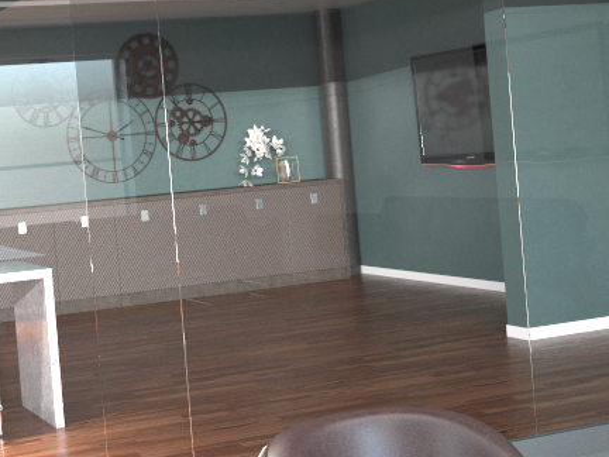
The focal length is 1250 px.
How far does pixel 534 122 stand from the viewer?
4.45 metres

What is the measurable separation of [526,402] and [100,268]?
63.5 inches

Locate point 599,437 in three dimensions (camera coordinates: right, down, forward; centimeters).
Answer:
(102, 73, 459)

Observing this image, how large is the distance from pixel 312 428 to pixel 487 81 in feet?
8.79

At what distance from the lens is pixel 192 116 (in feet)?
12.7

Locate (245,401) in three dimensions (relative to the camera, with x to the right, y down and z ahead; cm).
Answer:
(-19, 54, 398)

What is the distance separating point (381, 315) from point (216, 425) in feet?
2.20

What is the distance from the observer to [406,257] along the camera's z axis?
4232 mm

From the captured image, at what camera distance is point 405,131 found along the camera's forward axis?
13.8 ft

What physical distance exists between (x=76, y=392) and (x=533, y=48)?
6.49 feet

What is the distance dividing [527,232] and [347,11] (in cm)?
101

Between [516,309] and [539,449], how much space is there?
48 centimetres

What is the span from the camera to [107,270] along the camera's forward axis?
3.76 metres

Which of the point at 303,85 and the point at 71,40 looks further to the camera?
the point at 303,85

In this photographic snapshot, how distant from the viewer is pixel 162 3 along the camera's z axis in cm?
381

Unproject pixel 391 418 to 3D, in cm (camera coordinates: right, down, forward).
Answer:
(13, 29, 194)

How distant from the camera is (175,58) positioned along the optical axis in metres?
3.84

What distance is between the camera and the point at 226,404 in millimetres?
3952

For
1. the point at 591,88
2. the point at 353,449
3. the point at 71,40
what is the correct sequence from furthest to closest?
the point at 591,88 → the point at 71,40 → the point at 353,449

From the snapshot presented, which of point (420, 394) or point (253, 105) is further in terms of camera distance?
point (420, 394)

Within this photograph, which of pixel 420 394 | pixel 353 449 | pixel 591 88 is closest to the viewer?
pixel 353 449

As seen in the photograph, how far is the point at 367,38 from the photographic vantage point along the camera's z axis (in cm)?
414
